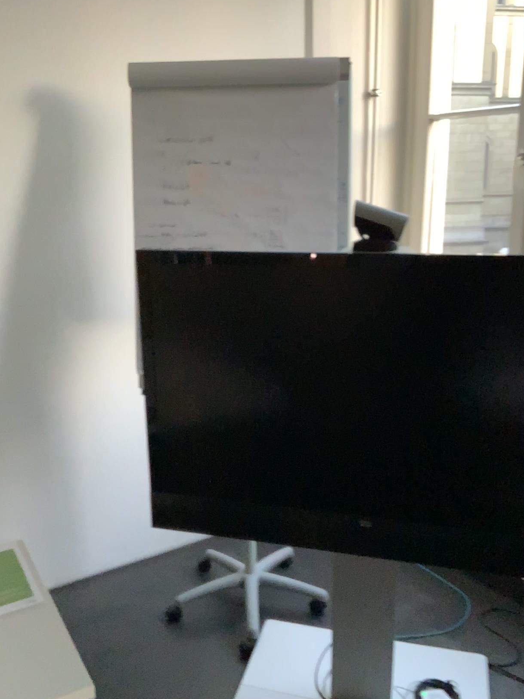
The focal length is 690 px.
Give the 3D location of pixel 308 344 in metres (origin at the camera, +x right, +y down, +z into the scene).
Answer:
(0.12, -0.01, 1.83)

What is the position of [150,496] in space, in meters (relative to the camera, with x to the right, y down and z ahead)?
(-0.34, 0.45, 2.09)

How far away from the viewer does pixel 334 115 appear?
2265 mm

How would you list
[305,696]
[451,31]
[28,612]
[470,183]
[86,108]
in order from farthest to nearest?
[470,183] > [451,31] > [86,108] > [305,696] > [28,612]

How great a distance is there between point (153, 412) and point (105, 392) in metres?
0.79

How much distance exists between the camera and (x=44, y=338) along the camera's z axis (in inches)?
100

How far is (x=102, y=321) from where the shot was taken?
268 centimetres

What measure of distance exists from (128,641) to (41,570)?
56 centimetres

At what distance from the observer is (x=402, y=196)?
322 centimetres

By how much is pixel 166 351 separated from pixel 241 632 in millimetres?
1151

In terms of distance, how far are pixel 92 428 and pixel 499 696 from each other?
1705mm

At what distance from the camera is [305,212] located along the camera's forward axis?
7.54 feet

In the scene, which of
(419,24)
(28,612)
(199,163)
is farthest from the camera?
(419,24)

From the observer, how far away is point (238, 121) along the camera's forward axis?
2.29 meters

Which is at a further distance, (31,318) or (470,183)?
(470,183)

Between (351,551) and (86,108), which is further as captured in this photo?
(86,108)

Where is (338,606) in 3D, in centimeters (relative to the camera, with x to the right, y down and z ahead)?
(22, 75, 203)

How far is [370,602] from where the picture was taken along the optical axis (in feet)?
6.51

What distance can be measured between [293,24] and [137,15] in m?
0.67

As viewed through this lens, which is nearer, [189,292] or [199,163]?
[189,292]

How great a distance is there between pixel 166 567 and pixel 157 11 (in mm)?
2151

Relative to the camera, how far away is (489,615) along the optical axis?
8.35 ft

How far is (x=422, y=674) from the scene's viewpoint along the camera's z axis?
2.21 m
